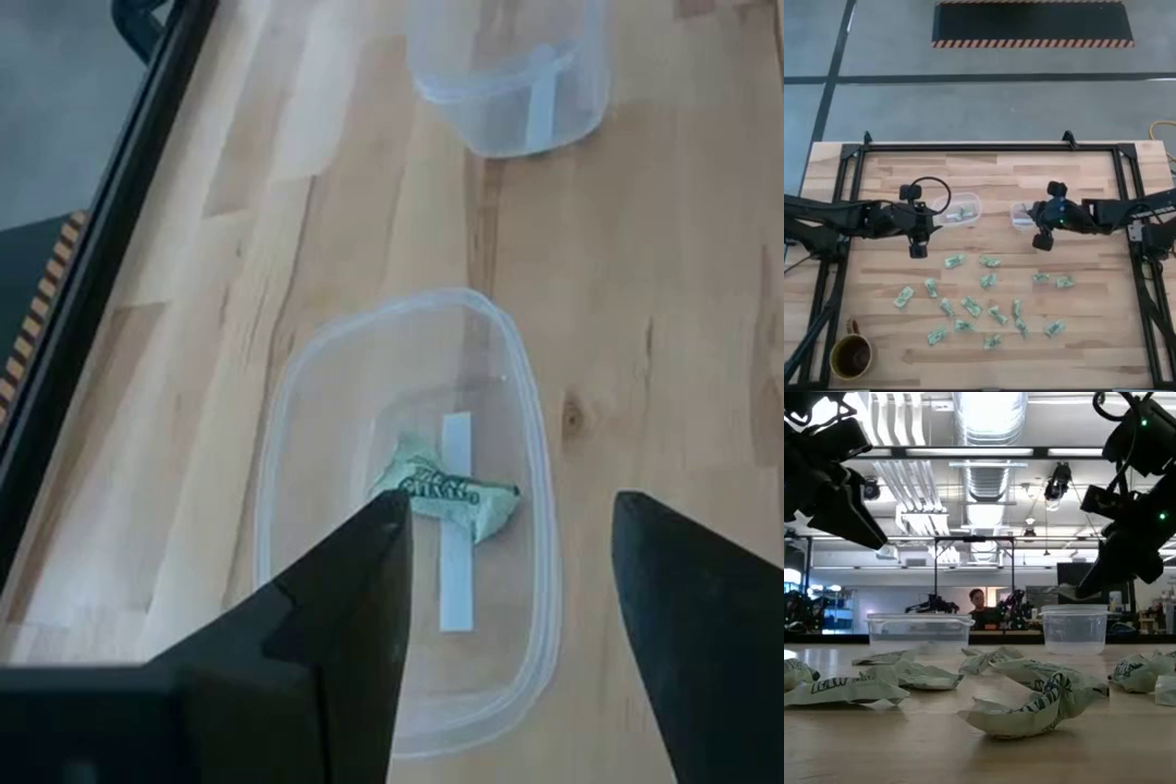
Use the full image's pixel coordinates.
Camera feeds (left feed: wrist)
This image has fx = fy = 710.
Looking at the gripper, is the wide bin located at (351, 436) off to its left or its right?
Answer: left
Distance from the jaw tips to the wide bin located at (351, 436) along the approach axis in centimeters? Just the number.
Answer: 17.5
